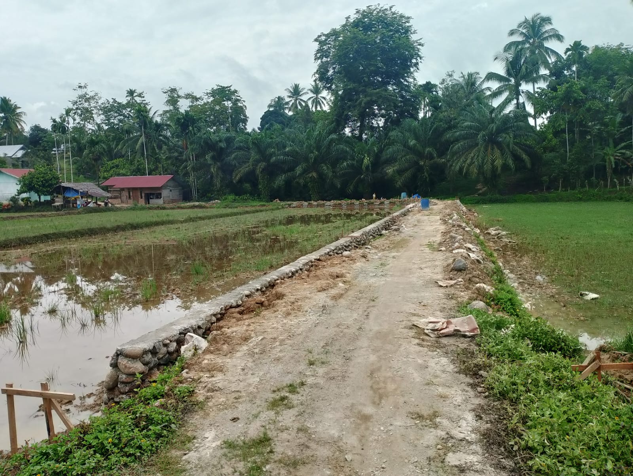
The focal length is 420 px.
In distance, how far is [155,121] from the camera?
40812mm

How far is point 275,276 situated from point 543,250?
7.51m

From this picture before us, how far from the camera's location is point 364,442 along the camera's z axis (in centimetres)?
302

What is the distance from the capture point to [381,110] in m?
39.4

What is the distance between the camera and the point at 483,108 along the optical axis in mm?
31375

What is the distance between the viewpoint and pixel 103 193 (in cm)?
3600

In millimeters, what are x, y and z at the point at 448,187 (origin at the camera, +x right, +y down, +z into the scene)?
(11873, -4561, 38062)

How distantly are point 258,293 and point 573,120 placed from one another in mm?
31242

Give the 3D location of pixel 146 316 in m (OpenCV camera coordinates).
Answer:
(-2.80, 1.30, 7.00)

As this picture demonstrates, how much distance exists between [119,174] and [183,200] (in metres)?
7.90

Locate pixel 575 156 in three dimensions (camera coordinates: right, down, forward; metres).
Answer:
(18.45, -5.82, 30.23)

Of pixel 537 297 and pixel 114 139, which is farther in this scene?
pixel 114 139

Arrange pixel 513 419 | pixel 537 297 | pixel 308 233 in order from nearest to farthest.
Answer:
pixel 513 419, pixel 537 297, pixel 308 233

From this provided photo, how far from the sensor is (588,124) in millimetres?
30844

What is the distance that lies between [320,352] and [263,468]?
186 cm

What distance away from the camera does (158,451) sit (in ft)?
10.00

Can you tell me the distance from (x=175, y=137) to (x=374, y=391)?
48.4 m

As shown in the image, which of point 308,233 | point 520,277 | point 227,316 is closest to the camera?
point 227,316

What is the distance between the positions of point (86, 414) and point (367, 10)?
45.0 m

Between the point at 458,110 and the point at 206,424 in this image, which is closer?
the point at 206,424

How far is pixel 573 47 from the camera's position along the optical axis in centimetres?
3269

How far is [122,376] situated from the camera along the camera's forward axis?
4.25 meters

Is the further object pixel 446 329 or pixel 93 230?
pixel 93 230
